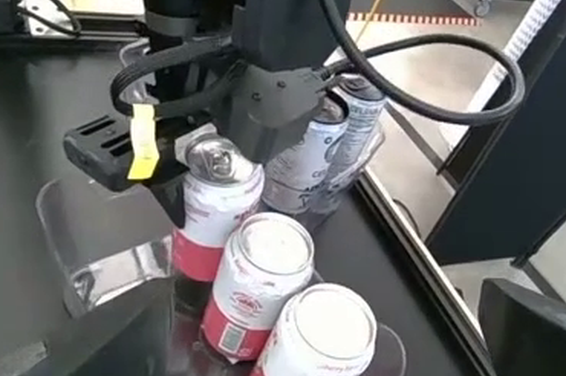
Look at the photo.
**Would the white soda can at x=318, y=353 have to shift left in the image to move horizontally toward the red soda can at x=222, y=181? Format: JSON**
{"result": "yes"}

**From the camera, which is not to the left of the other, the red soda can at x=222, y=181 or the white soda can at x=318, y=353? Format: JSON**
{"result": "the white soda can"}

